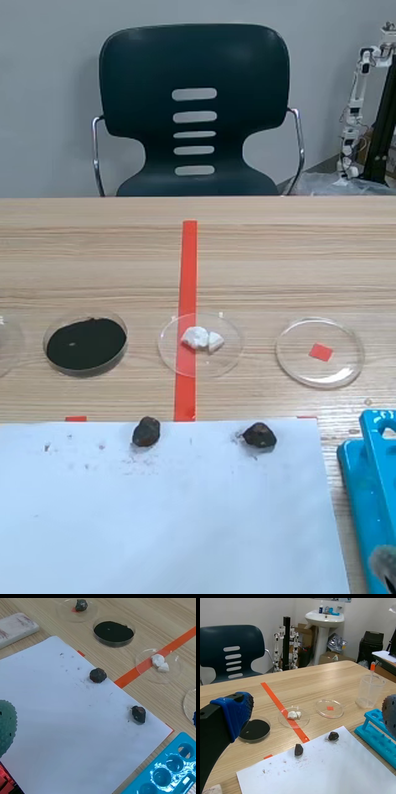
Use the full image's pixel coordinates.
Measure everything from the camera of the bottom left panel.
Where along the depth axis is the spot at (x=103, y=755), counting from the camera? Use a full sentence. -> The depth of the spot at (x=103, y=755) is 31.2 cm.
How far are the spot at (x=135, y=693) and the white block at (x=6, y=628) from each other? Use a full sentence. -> Going straight from the spot at (x=135, y=693) to the white block at (x=6, y=628) covers 27.9 cm.
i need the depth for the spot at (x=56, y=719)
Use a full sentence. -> The spot at (x=56, y=719) has a depth from the camera of 34.8 cm.
